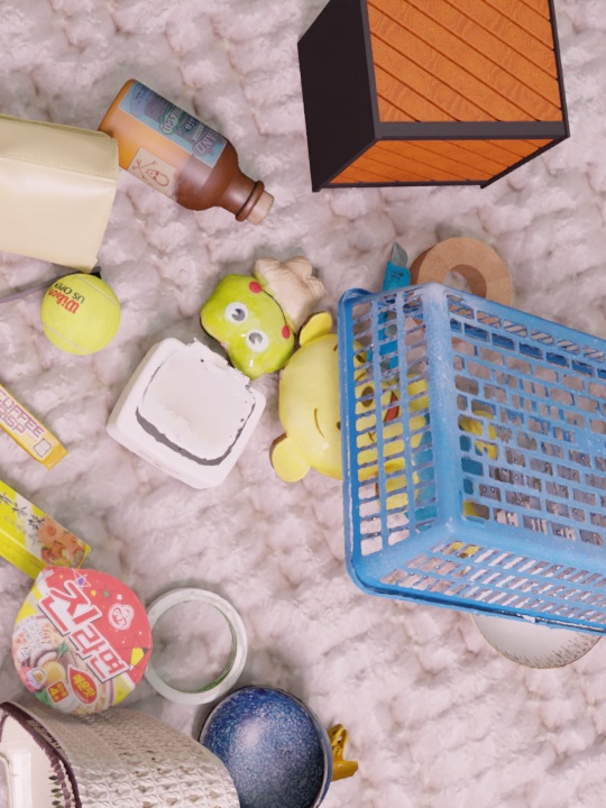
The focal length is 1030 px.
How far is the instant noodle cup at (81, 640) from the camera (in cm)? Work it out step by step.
Edge pixels: (81, 568), (81, 714)
Physical size: about 11.1 cm
Size in pixels = 714 - 568 = 146 px
Depth = focal length * physical size / size in pixels = 1030 * 11.1 / 146 = 78.3 cm
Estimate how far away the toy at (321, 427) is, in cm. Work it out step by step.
Edge pixels: (298, 338), (497, 457)
Physical size: about 19.8 cm
Size in pixels = sqrt((497 - 298)^2 + (457 - 338)^2) = 232 px
Depth = focal length * physical size / size in pixels = 1030 * 19.8 / 232 = 87.9 cm
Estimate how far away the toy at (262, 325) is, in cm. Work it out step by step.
Edge pixels: (215, 340), (310, 263)
Physical size: about 10.6 cm
Size in pixels = sqrt((310 - 215)^2 + (340 - 263)^2) = 122 px
Depth = focal length * physical size / size in pixels = 1030 * 10.6 / 122 = 89.5 cm
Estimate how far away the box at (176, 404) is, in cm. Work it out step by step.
Edge pixels: (132, 375), (246, 446)
Physical size: about 11.0 cm
Size in pixels = sqrt((246 - 132)^2 + (446 - 375)^2) = 134 px
Depth = focal length * physical size / size in pixels = 1030 * 11.0 / 134 = 84.6 cm
